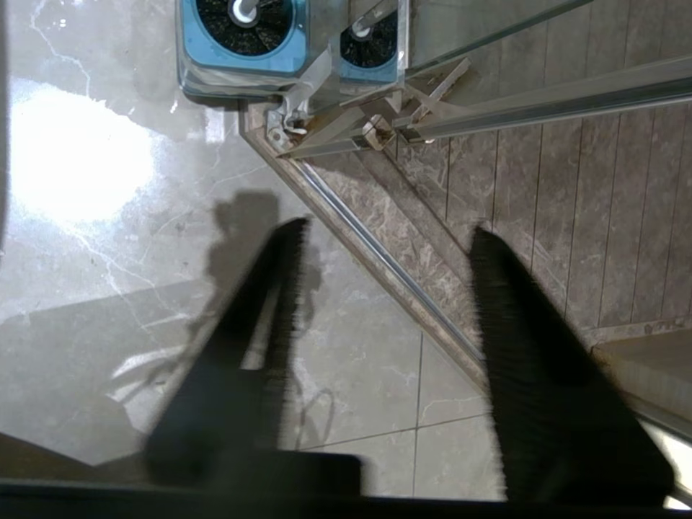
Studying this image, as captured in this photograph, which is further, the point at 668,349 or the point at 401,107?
the point at 668,349

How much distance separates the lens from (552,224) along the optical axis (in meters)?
0.738

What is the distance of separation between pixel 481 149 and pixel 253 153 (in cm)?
32.7

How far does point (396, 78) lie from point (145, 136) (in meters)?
0.354

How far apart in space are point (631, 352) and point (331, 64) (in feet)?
2.450

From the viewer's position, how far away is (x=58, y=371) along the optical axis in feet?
1.692

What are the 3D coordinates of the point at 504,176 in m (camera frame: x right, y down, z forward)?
(0.235, -0.124, 0.689)

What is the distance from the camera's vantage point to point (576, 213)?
2.473ft

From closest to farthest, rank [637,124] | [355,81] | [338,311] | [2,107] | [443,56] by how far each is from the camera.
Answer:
[443,56] → [355,81] → [2,107] → [338,311] → [637,124]

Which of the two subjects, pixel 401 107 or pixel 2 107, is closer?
pixel 401 107

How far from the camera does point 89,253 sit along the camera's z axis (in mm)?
509

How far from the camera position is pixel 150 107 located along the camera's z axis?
514 millimetres

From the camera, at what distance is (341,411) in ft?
2.145

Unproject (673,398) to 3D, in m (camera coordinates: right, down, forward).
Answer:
(0.521, 0.221, 0.732)

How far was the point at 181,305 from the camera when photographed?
0.555 meters

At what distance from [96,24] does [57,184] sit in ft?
0.574

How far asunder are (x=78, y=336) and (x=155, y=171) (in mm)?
206

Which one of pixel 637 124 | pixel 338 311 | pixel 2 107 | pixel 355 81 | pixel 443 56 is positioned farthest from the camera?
pixel 637 124

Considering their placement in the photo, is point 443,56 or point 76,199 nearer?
point 443,56

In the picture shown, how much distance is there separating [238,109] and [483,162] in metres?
0.351

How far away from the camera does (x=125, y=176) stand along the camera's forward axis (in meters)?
0.513

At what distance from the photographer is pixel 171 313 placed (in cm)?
55.1

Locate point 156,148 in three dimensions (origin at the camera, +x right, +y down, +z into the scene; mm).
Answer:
(-216, -127, 522)
